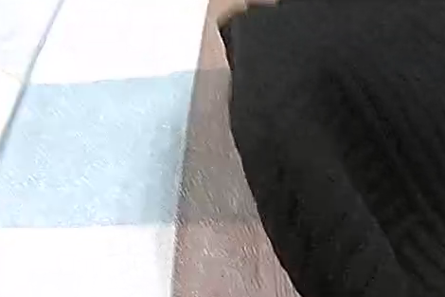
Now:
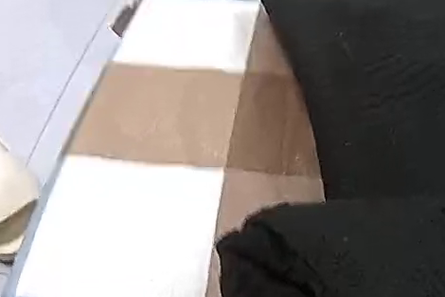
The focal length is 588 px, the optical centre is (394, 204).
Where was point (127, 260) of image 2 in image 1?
[130, 42]
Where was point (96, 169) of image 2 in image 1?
out of view
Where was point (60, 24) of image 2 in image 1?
out of view
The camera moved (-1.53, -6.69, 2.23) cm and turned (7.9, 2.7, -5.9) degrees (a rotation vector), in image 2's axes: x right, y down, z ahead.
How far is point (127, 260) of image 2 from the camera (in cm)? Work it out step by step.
Match in image 1: (130, 42)
Lens distortion: too large to triangulate
Depth by eye ≈ 19.5 cm
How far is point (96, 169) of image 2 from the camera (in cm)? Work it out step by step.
Match in image 1: out of view, so can't triangulate
Depth by eye ≈ 21.9 cm
